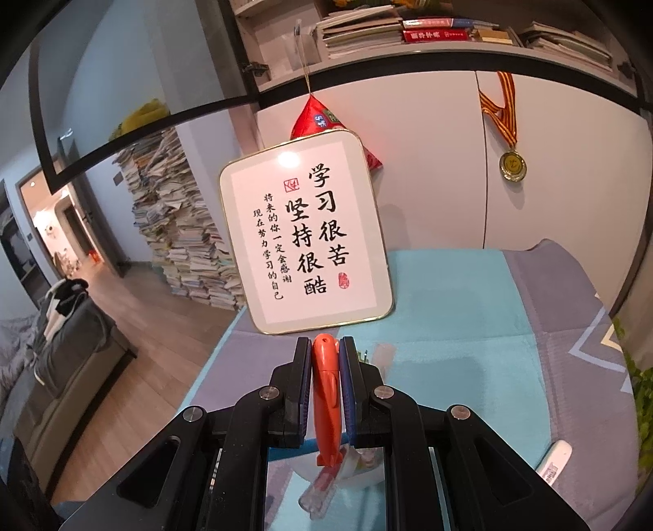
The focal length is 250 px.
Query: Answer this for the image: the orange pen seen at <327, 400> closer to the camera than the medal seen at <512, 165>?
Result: Yes.
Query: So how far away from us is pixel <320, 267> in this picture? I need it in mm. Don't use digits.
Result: Three hundred six millimetres.
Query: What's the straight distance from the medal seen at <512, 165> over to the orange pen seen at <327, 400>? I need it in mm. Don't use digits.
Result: Five hundred thirty-two millimetres.
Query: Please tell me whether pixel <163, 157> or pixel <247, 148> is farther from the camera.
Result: Pixel <163, 157>.
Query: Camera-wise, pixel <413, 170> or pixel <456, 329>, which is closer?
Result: Pixel <456, 329>.
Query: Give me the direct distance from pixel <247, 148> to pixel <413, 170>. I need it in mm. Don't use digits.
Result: Three hundred ninety-nine millimetres.
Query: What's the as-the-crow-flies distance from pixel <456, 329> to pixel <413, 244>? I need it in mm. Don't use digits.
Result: Three hundred sixty-five millimetres.
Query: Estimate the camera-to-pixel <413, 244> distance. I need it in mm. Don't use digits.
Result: Five hundred ninety-five millimetres.
